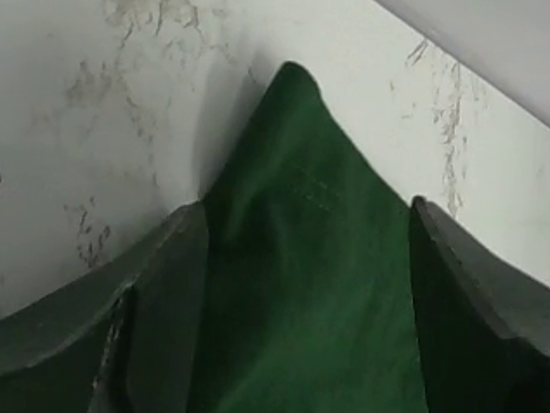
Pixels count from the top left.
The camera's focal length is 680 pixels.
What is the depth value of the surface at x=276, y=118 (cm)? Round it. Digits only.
17
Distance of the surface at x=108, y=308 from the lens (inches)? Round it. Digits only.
4
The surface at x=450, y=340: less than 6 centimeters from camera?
no
